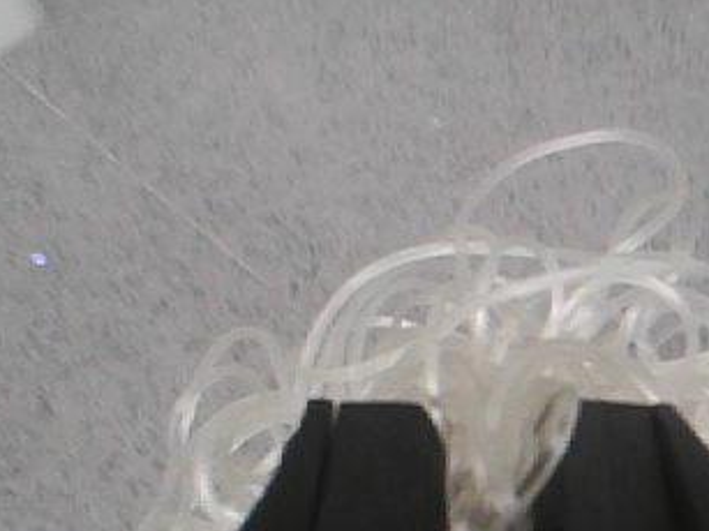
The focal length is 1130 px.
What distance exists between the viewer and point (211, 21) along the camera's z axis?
0.503m

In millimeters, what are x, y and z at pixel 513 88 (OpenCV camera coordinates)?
(61, -68, 431)

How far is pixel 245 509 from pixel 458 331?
168mm

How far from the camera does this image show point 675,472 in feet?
0.322

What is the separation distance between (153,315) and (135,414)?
0.040 m

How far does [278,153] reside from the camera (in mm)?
435

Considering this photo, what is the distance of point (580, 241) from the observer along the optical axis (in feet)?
1.221

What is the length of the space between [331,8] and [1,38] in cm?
14.6

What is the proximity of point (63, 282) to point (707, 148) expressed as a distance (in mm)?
231

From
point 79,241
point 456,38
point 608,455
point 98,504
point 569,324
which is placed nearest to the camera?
point 608,455

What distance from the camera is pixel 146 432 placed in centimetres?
36.2

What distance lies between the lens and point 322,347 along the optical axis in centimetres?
37.0

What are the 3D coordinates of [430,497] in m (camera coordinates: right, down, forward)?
(0.007, 0.020, 0.097)

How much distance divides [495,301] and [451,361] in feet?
0.170

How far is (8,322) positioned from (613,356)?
0.304 m

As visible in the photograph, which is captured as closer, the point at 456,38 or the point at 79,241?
the point at 79,241

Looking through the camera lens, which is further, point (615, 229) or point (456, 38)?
point (456, 38)

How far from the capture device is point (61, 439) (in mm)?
369

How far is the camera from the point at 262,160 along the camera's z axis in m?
0.435

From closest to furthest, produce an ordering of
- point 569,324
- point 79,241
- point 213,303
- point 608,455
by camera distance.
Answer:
point 608,455
point 569,324
point 213,303
point 79,241

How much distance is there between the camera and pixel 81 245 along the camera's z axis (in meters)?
0.425

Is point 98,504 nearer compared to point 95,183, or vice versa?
point 98,504

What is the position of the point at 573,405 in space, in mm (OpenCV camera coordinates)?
(23, 14, 116)
